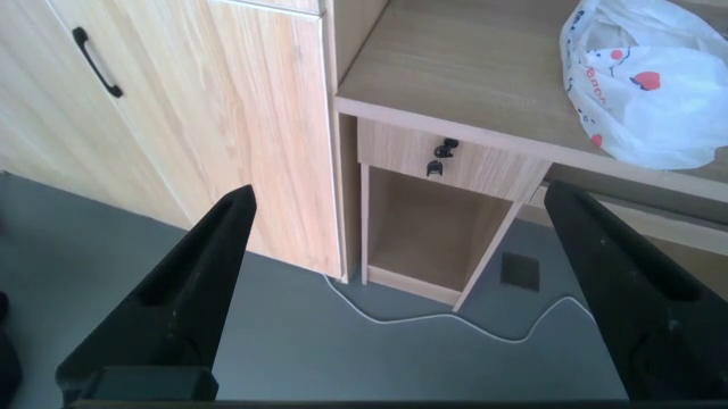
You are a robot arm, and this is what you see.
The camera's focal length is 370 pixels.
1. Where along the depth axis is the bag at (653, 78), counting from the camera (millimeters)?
~404mm.
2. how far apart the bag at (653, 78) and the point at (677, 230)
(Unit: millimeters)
~276mm.
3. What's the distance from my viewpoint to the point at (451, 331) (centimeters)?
~101.7cm.
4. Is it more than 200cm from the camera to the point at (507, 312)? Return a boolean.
False
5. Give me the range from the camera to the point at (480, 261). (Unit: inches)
~31.7in.
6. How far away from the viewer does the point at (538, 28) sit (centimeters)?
~63.5cm.
